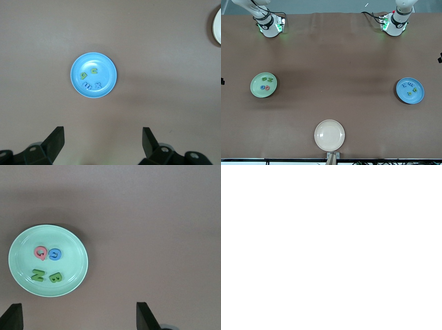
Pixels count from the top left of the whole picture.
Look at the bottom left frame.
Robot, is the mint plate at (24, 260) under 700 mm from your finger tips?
yep

